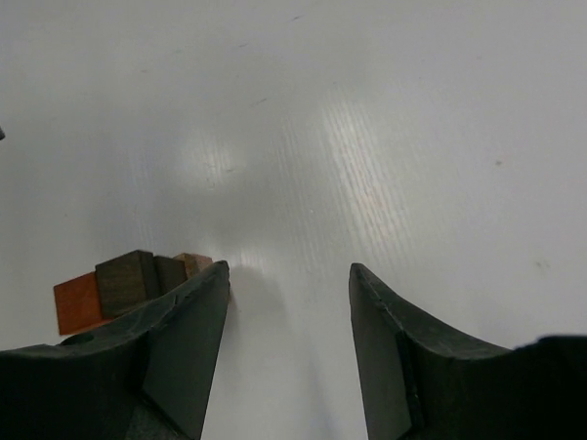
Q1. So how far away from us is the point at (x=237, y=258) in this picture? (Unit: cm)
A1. 32.6 cm

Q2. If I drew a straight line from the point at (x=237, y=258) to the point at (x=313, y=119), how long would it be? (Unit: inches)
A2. 5.4 in

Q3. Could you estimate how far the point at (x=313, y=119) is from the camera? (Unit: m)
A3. 0.335 m

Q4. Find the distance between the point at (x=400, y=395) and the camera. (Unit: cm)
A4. 6.7 cm

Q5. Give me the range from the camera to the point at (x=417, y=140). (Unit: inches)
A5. 12.2 in

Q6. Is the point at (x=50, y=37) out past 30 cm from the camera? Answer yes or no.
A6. yes

